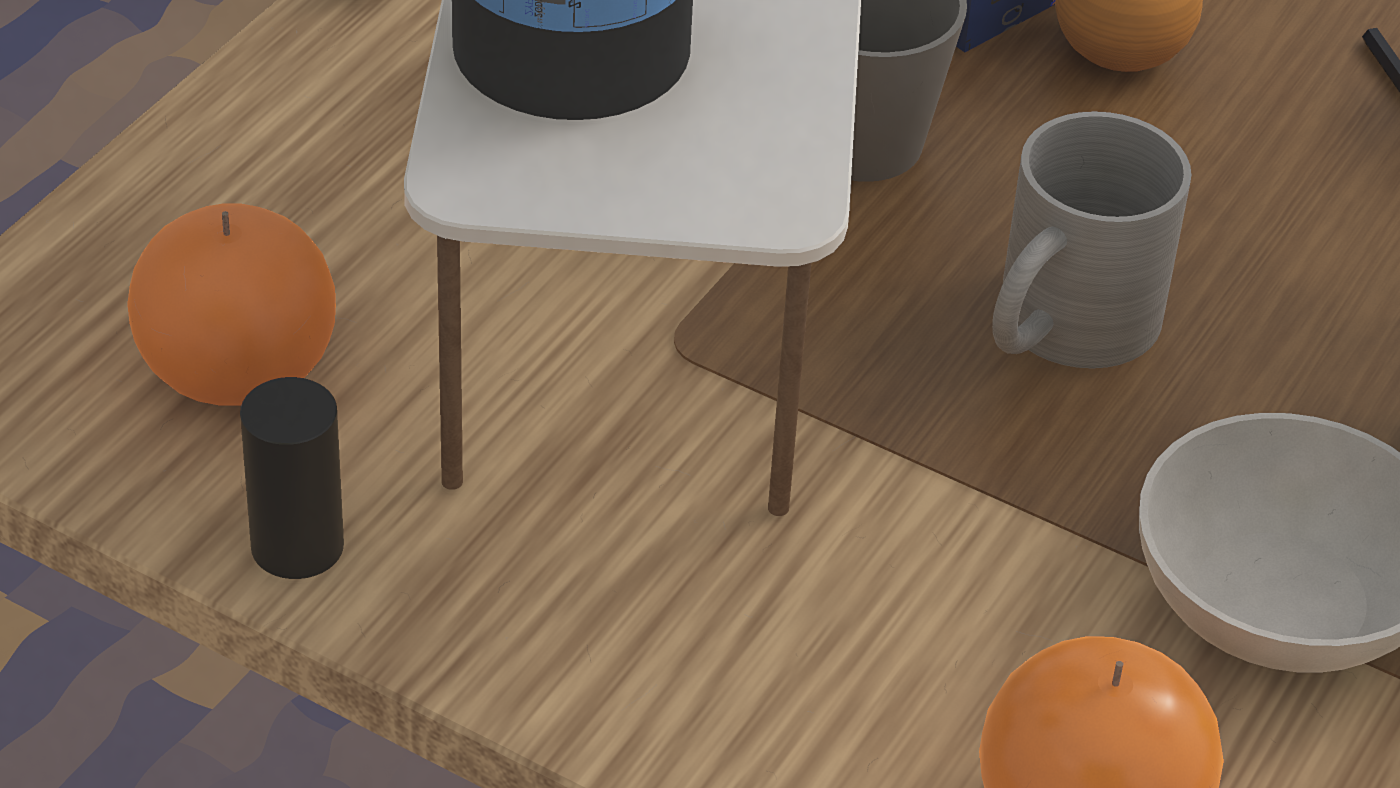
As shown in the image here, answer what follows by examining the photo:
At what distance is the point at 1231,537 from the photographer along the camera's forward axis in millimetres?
1214

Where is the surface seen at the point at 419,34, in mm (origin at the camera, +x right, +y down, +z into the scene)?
(-125, -160, 1424)

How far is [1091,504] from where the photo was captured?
1230 millimetres

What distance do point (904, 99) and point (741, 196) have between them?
221 mm

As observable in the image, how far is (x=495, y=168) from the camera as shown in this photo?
112.7 cm

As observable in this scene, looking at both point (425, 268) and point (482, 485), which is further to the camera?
point (425, 268)

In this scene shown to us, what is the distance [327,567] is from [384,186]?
22.0 centimetres

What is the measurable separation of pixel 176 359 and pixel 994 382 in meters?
0.323

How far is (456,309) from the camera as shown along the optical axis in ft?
3.797

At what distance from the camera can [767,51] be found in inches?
46.51

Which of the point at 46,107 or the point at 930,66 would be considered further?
the point at 46,107

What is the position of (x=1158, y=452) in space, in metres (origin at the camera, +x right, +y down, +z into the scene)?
(0.180, 0.023, 1.252)

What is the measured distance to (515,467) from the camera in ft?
4.047

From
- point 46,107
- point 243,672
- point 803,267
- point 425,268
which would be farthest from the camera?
point 46,107

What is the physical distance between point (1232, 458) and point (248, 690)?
1131 millimetres

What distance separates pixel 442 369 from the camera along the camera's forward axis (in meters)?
1.178

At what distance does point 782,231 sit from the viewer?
3.640 ft

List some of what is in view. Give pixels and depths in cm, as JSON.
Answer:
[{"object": "bowl", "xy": [1279, 539], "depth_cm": 121.5}, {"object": "cylinder", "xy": [292, 477], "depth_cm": 114.9}]
